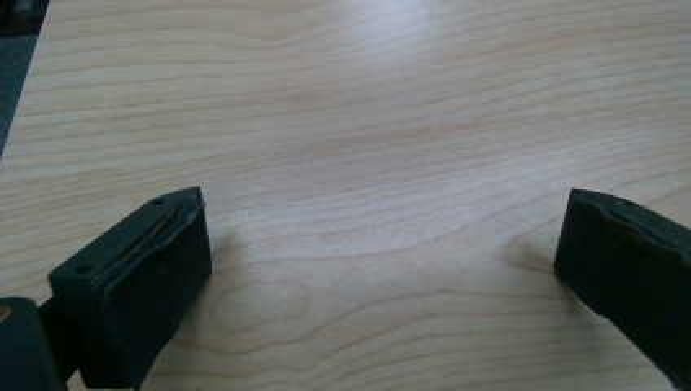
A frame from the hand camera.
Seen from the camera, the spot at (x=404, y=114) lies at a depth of 11.7 cm.
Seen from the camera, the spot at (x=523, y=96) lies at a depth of 12.0 cm.
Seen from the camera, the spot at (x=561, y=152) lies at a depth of 11.1 cm.
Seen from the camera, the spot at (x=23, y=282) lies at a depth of 9.6 cm.
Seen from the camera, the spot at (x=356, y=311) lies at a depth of 9.2 cm.
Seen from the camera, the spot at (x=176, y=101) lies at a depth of 12.1 cm.
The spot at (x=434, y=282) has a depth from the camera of 9.4 cm.
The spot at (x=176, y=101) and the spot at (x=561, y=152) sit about 12.8 cm from each other.
